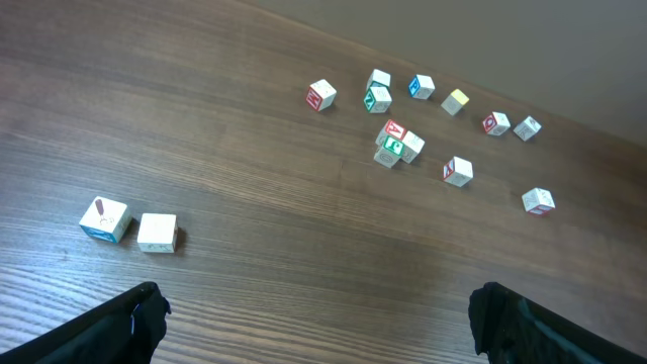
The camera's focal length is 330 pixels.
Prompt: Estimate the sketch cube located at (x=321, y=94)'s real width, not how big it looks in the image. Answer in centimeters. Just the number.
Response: 3.9

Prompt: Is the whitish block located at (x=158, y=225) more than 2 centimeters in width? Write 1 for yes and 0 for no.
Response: 1

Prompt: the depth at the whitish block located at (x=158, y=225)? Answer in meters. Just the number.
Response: 0.312

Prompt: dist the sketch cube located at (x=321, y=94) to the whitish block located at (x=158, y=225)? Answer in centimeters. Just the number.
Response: 28.0

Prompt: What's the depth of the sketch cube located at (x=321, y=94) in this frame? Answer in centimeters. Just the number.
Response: 47.3

